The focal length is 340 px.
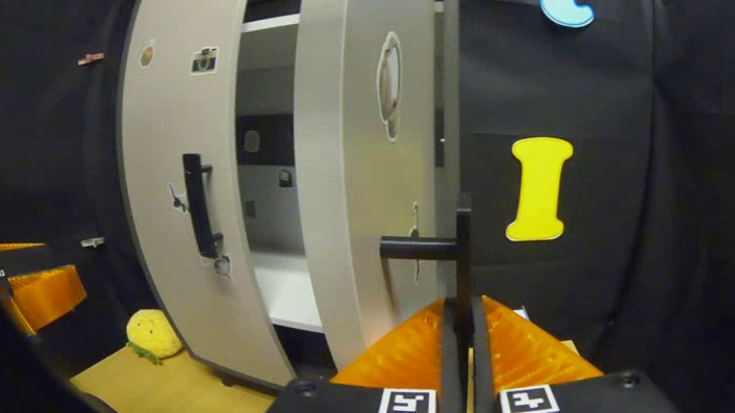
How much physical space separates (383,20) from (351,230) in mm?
91

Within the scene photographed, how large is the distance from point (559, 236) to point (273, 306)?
66.5cm

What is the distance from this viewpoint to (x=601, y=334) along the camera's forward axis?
78.8 centimetres

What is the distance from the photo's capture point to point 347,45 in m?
0.084

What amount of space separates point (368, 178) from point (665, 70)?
0.892 meters

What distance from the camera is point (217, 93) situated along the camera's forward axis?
0.347m

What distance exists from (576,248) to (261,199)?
30.11 inches

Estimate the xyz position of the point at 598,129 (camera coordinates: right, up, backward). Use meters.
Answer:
(0.543, 0.194, -0.630)

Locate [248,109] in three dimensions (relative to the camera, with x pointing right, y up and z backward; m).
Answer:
(-0.264, 0.216, -0.654)

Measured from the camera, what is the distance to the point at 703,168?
1.437ft

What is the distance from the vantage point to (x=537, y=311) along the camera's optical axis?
792mm

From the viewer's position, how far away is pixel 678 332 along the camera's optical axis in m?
0.500

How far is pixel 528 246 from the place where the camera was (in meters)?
0.744

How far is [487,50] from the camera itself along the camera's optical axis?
63.3 cm

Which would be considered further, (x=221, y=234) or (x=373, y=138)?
(x=221, y=234)

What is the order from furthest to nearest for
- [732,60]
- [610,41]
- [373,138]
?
[610,41] → [732,60] → [373,138]

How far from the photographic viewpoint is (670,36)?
450mm

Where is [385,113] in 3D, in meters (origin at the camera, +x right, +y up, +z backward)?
(0.006, 0.042, -0.128)

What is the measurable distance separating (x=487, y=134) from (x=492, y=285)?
433 mm

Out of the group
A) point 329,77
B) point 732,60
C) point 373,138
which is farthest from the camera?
point 732,60

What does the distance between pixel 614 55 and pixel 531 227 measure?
543 millimetres

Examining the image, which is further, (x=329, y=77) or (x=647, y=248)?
(x=647, y=248)

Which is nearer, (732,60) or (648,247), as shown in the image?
(732,60)
